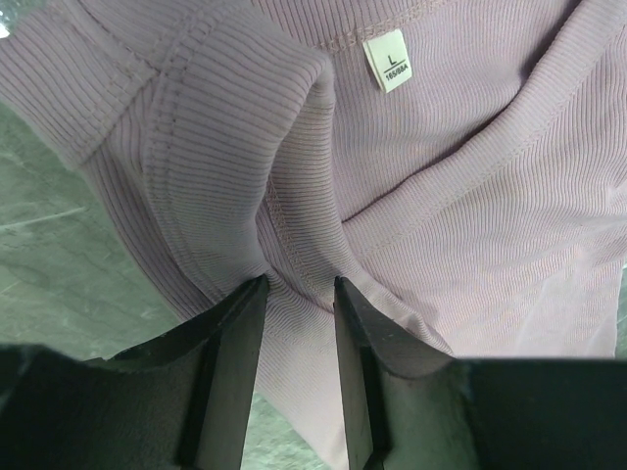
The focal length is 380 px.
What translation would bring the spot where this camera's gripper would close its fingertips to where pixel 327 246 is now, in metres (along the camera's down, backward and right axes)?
(-0.014, 0.006, 0.012)

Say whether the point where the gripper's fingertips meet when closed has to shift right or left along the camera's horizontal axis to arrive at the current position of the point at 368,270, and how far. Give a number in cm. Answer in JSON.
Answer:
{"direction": "right", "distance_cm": 3.1}

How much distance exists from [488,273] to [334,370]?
101mm

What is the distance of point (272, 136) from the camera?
9.2cm

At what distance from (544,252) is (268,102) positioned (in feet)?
0.65

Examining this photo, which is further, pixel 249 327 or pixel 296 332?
pixel 296 332

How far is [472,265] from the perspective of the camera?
0.661ft

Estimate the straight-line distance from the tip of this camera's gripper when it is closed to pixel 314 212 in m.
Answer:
0.03

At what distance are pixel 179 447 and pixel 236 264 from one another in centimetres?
6.6

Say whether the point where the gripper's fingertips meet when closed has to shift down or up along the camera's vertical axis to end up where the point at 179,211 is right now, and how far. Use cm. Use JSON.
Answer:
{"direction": "up", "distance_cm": 2.4}

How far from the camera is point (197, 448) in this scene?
0.238ft

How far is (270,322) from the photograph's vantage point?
0.538 feet

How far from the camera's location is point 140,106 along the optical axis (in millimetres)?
82

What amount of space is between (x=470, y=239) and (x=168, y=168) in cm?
14.7

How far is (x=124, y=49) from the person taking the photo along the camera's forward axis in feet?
0.26

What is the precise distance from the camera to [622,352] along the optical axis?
418mm

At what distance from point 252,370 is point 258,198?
0.06 meters

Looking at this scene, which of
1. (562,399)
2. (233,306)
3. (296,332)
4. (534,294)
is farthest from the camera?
(534,294)

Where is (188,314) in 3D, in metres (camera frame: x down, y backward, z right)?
(0.027, -0.132, -0.043)

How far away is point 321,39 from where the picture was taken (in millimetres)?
103

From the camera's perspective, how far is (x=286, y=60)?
0.280ft

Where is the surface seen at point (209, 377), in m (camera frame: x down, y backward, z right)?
(0.029, -0.078, -0.021)

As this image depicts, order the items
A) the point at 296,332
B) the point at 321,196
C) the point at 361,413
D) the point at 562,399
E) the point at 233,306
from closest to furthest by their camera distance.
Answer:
the point at 562,399
the point at 361,413
the point at 233,306
the point at 321,196
the point at 296,332

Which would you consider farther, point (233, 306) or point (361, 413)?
point (233, 306)

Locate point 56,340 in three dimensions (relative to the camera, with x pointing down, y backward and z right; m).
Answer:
(0.036, -0.133, -0.090)

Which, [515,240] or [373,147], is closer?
[373,147]
